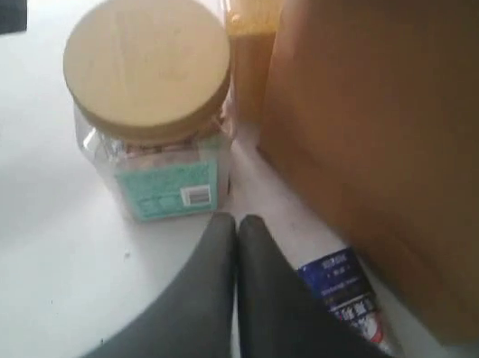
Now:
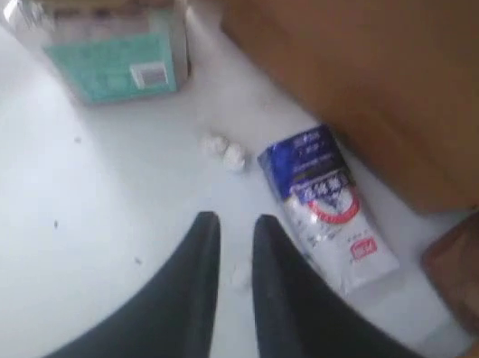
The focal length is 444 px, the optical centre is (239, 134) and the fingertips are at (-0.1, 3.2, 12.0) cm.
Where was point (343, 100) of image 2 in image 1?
[367, 226]
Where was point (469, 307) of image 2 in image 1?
out of view
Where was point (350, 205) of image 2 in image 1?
[374, 332]
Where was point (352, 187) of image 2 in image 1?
[377, 313]
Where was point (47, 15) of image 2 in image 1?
[122, 149]
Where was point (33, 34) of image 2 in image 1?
[109, 164]
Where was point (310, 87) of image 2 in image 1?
[336, 212]
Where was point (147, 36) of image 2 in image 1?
[199, 164]
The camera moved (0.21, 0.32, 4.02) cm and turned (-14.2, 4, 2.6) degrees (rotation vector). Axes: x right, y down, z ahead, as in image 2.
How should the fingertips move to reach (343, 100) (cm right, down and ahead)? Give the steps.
In image 1: (367, 226)
Lens distortion: small
Without the rotation = (367, 226) rotated by (14.2, -4, -2.6) degrees = (333, 109)
Disparity in x = 333 − 343 = -10 px
Pixels from centre = 333 − 239 = 94 px
Depth = (focal length × move right − pixels from centre × move ahead) ÷ disparity = (444 × 0.21 − 94 × 4.02) ÷ (-10) = (93.24 − 377.88) ÷ (-10) = -284.64 ÷ (-10) = 28.5 cm
Right of the camera = (x − centre x) × depth ÷ focal length = (343 − 239) × 28.5 ÷ 444 = 6.7 cm
Down from the camera = (y − centre y) × depth ÷ focal length = (100 − 134) × 28.5 ÷ 444 = -2.2 cm
Offset = (right, down, depth) − fingertips = (6.7, -2.2, 28.5) − (-0.1, 3.2, 12.0) = (6.8, -5.4, 16.5) cm
Between the fingers? no
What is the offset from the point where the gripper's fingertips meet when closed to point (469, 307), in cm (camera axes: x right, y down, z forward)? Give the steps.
In image 1: out of view, so can't triangulate
Depth by eye ≈ 28.0 cm
Right of the camera ≈ 14.3 cm
Down from the camera ≈ 10.8 cm
Offset = (right, down, depth) − fingertips = (14.3, 10.8, 28.0) − (-0.1, 3.2, 12.0) = (14.4, 7.6, 16.0) cm
Between the fingers? no
